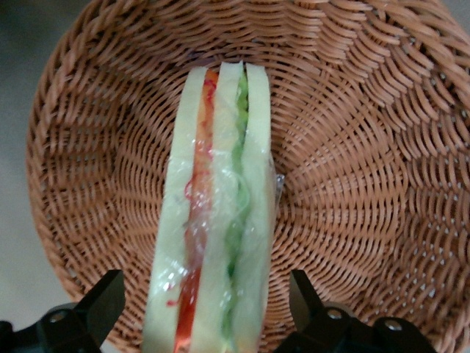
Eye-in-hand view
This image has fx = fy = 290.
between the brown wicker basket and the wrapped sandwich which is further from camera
brown wicker basket

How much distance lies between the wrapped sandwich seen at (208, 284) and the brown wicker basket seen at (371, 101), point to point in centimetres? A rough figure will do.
14

